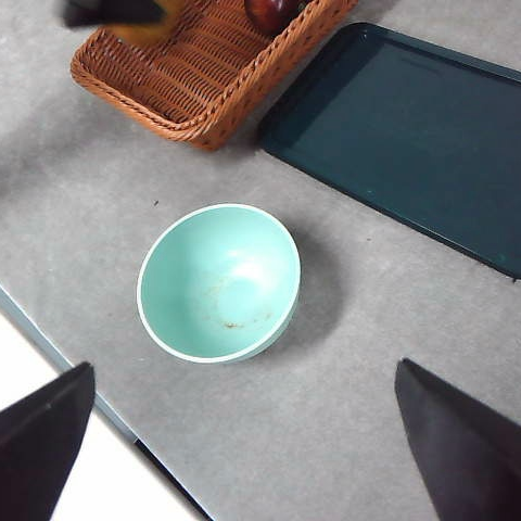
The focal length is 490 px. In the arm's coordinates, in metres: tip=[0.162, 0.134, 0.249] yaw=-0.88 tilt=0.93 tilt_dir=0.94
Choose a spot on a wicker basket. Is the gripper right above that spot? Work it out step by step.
Wicker basket: at (191, 86)
Where the gripper would land: (353, 477)
Error right in the picture ≈ -0.121 m
Error up in the picture ≈ 0.359 m
Picture right, in the arm's axes = (cos(yaw), sin(yaw)) = (cos(-0.88), sin(-0.88)) = (0.637, -0.771)
Picture up, in the arm's axes = (-sin(yaw), cos(yaw)) = (0.771, 0.637)
Move = error right × picture right + error up × picture up = -0.121 × (0.637, -0.771) + 0.359 × (0.771, 0.637) = (0.200, 0.322) m
Target = tip + move = (0.162, 0.134) + (0.200, 0.322) = (0.362, 0.456) m
Length of the move = √(0.200² + 0.322²) = 0.379 m
Lined up (within 0.02 m)? 0.379 ≥ 0.02, so no
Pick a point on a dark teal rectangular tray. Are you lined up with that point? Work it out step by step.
Dark teal rectangular tray: at (461, 145)
Where the gripper would land: (353, 477)
Error right in the picture ≈ 0.109 m
Error up in the picture ≈ 0.237 m
Picture right, in the arm's axes = (cos(yaw), sin(yaw)) = (cos(-0.88), sin(-0.88)) = (0.637, -0.771)
Picture up, in the arm's axes = (-sin(yaw), cos(yaw)) = (0.771, 0.637)
Move = error right × picture right + error up × picture up = 0.109 × (0.637, -0.771) + 0.237 × (0.771, 0.637) = (0.252, 0.067) m
Target = tip + move = (0.162, 0.134) + (0.252, 0.067) = (0.414, 0.201) m
Length of the move = √(0.252² + 0.067²) = 0.261 m
Lined up (within 0.02 m)? 0.261 ≥ 0.02, so no
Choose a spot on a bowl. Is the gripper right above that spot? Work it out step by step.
Bowl: at (218, 281)
Where the gripper would land: (353, 477)
Error right in the picture ≈ -0.093 m
Error up in the picture ≈ 0.147 m
Picture right, in the arm's axes = (cos(yaw), sin(yaw)) = (cos(-0.88), sin(-0.88)) = (0.637, -0.771)
Picture up, in the arm's axes = (-sin(yaw), cos(yaw)) = (0.771, 0.637)
Move = error right × picture right + error up × picture up = -0.093 × (0.637, -0.771) + 0.147 × (0.771, 0.637) = (0.054, 0.165) m
Target = tip + move = (0.162, 0.134) + (0.054, 0.165) = (0.216, 0.299) m
Length of the move = √(0.054² + 0.165²) = 0.174 m
Lined up (within 0.02 m)? 0.174 ≥ 0.02, so no
